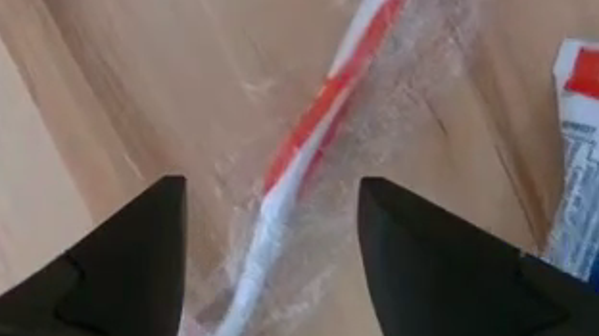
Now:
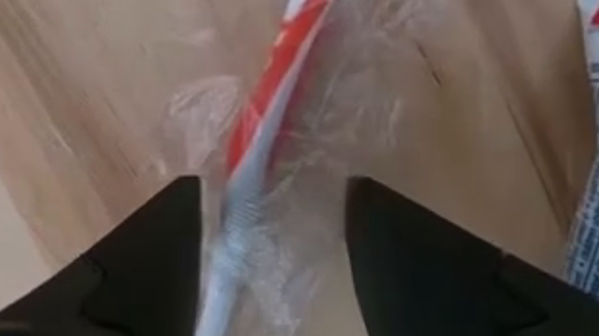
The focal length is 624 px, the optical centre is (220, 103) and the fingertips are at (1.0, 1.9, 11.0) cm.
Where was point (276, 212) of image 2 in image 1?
[304, 227]
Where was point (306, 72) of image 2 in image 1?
[339, 118]
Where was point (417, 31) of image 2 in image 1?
[433, 93]
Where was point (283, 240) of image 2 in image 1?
[307, 247]
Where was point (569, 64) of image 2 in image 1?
[546, 120]
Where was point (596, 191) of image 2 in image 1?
[563, 221]
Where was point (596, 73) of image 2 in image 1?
[565, 129]
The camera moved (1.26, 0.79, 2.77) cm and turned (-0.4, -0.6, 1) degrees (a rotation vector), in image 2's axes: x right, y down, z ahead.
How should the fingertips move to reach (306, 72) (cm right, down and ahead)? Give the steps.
In image 1: (339, 118)
Lens distortion: small
With the camera's turn undone = (339, 118) rotated by (0.4, 0.6, -1) degrees = (346, 112)
Parallax in x = 346 - 306 = 40 px
Pixels from centre = 346 - 220 = 126 px
Depth = (focal length · move right - pixels from centre · move ahead) / parallax = (624 · 1.26 - 126 · 2.77) / 40 = (786.24 - 349.02) / 40 = 437.22 / 40 = 10.9 cm
Right of the camera = (x - centre x) · depth / focal length = (306 - 220) · 10.9 / 624 = 1.5 cm
Down from the camera = (y - centre y) · depth / focal length = (72 - 103) · 10.9 / 624 = -0.5 cm
From the fingertips = (right, down, depth) - fingertips = (1.5, -0.5, 10.9) - (1.0, 1.9, 11.0) = (0.5, -2.4, -0.1) cm
Is that point where the fingertips would close? no
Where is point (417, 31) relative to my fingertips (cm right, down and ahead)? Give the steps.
In image 1: (433, 93)
Lens distortion: small
With the camera's turn undone = (433, 93) rotated by (0.4, 0.6, -1) degrees = (440, 85)
Parallax in y = 85 - 31 = 54 px
Pixels from centre = 85 - 103 = -18 px
Depth = (focal length · move down - pixels from centre · move ahead) / parallax = (624 · 0.79 - (-18) · 2.77) / 54 = (492.96 - (-49.86)) / 54 = 542.82 / 54 = 10.1 cm
Right of the camera = (x - centre x) · depth / focal length = (417 - 220) · 10.1 / 624 = 3.2 cm
Down from the camera = (y - centre y) · depth / focal length = (31 - 103) · 10.1 / 624 = -1.2 cm
From the fingertips = (right, down, depth) - fingertips = (3.2, -1.2, 10.1) - (1.0, 1.9, 11.0) = (2.2, -3.1, -0.9) cm
Is that point where the fingertips would close? no
